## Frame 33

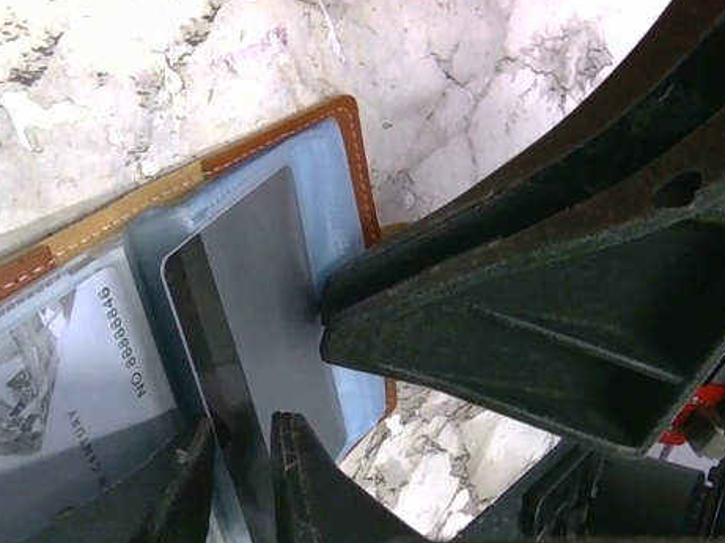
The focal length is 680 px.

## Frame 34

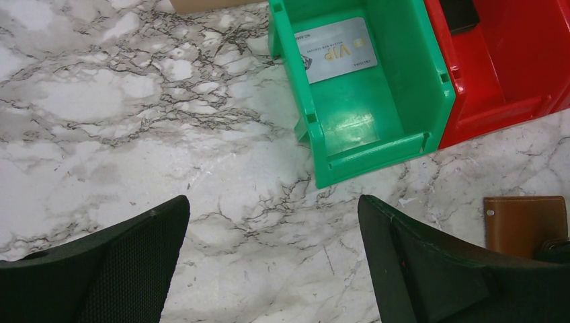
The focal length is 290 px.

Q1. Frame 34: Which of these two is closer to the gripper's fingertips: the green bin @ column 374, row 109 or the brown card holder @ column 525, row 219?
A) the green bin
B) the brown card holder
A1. A

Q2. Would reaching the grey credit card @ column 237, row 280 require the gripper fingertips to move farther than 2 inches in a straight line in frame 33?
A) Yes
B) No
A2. B

